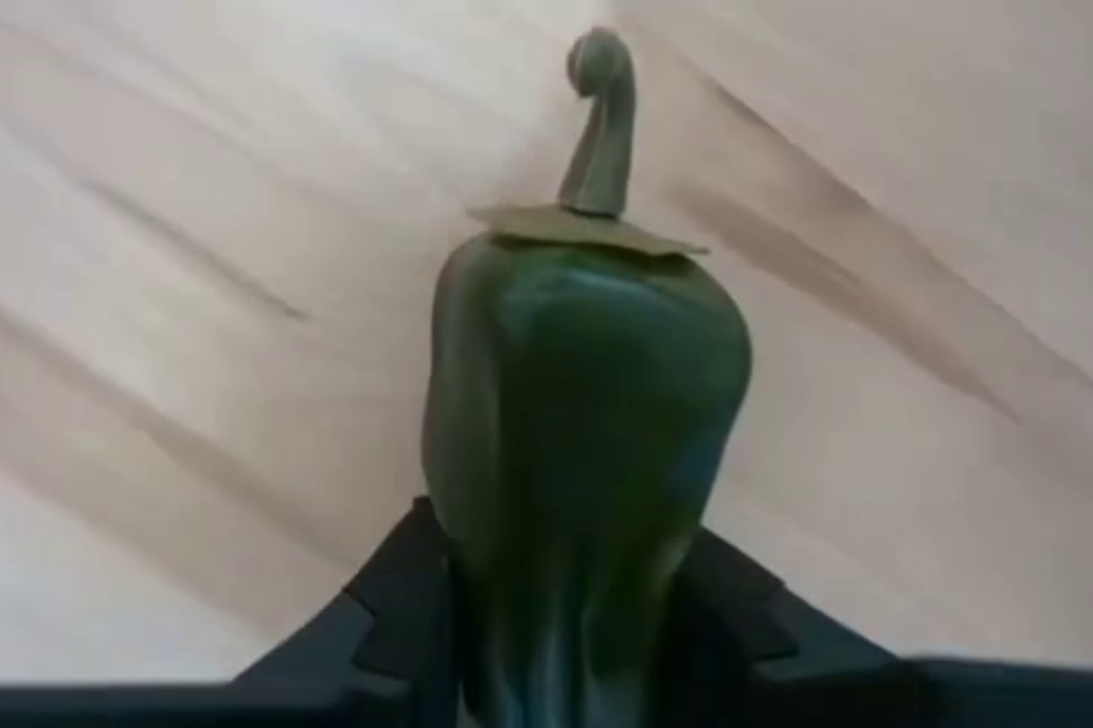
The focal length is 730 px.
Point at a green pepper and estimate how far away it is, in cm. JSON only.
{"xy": [587, 328], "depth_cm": 6.8}
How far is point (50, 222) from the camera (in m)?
0.101
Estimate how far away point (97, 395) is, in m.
0.106
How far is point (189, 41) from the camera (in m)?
0.096
